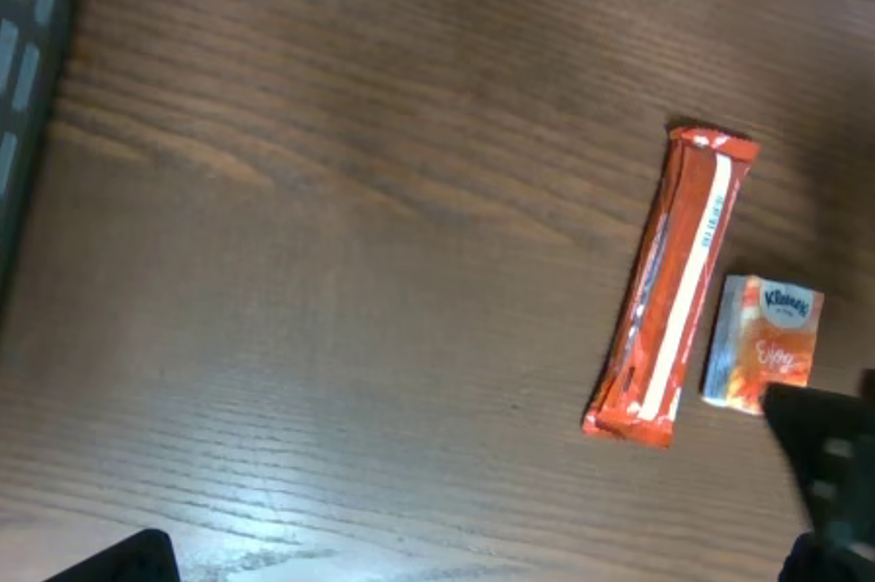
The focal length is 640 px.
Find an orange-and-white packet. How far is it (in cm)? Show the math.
Location: (633, 407)
Edges: (625, 437), (717, 132)
Apparent size = √((717 − 625)² + (437 − 132)²) = 319 px
Actual size ≈ 17.7 cm
Distance = focal length × actual size ÷ apparent size = 640 × 17.7 ÷ 319 = 35.5 cm
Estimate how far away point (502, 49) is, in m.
0.340
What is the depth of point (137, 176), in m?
0.308
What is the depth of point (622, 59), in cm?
35.4
